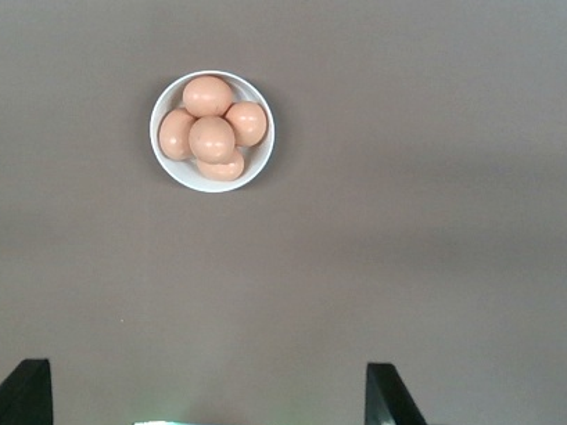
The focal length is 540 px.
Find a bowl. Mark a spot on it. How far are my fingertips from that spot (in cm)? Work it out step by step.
Where the fingertips would meet: at (213, 374), depth: about 16.4 cm
Bowl: at (185, 170), depth: about 53.6 cm
Forward = object depth - fingertip depth = 53.6 - 16.4 = 37.2 cm
Right of the fingertips: about -5.3 cm
Down from the fingertips: about -6.8 cm
Distance = sqrt(forward^2 + right^2 + down^2) = sqrt(37.2^2 + (-5.3)^2 + (-6.8)^2) = 38.2 cm
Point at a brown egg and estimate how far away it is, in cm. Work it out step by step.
Location: (207, 93)
Opposite edges: (183, 96), (232, 96)
Size in the image = 232 - 183 = 49 px
Real size: about 4.6 cm
Depth = focal length * real size / size in the image = 540 * 4.6 / 49 = 50.7 cm
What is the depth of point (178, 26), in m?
0.532
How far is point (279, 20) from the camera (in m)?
0.527
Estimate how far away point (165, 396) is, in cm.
66.8
